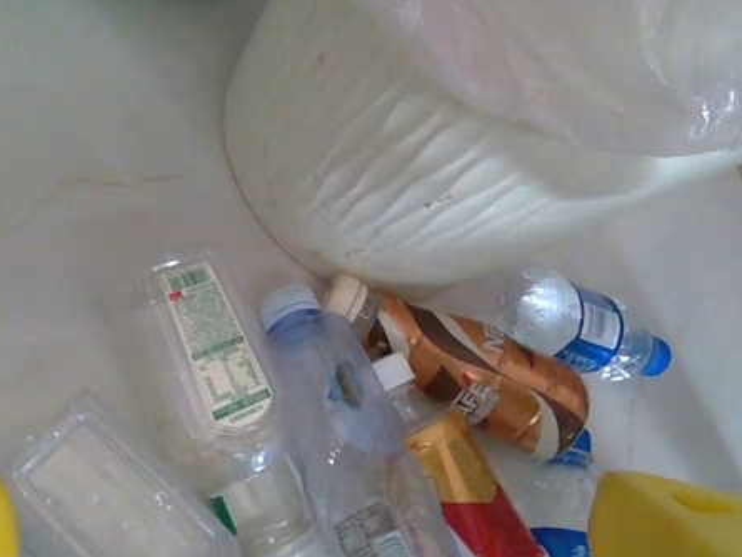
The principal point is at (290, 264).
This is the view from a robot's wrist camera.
Determine where the bottle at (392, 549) lies with respect to the gripper's fingertips, reporting x, y, z in centimeters with camera axes x right, y down, z forward.
[4.0, 8.3, 17.7]
